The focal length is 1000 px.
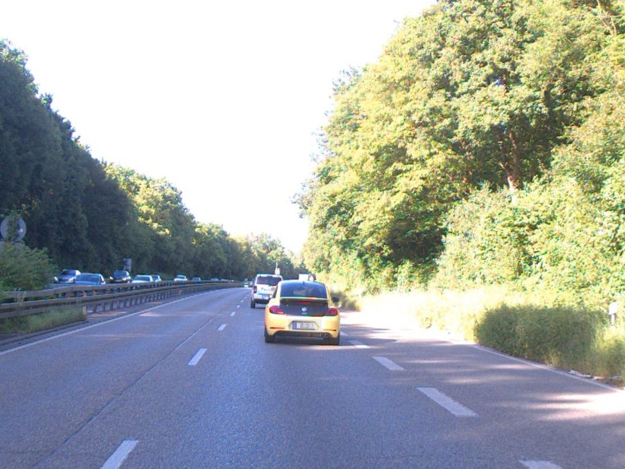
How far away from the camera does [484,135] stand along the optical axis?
46.3 meters

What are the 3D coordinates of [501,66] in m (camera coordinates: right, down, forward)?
(8.49, -7.17, 45.28)

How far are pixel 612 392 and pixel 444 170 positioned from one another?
38.6 metres

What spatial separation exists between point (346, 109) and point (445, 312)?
102 feet

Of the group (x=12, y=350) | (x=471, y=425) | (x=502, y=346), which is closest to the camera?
(x=471, y=425)

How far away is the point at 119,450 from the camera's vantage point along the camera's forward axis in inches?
338

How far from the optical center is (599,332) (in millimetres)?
17772

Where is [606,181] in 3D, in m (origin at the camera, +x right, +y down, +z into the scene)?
(8.00, -1.36, 27.44)

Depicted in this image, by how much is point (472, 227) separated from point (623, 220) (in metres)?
24.5

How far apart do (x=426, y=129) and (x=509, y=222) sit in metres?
7.10

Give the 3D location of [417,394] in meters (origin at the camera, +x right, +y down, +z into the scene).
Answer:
(1.41, 2.05, 13.38)

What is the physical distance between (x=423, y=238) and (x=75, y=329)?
130 feet

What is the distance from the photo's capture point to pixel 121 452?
8.52 metres

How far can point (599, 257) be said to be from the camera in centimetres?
2761

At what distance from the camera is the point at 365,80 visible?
64.0m

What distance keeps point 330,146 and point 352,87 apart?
562 cm

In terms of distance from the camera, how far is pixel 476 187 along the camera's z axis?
53631mm

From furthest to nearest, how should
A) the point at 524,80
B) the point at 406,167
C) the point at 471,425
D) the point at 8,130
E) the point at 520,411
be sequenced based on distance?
the point at 8,130, the point at 406,167, the point at 524,80, the point at 520,411, the point at 471,425

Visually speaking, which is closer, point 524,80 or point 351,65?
point 524,80

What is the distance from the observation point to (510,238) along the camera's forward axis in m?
40.5

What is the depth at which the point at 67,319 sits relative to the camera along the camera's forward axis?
27065 mm

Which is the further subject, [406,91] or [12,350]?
[406,91]

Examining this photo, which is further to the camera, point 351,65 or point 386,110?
point 351,65
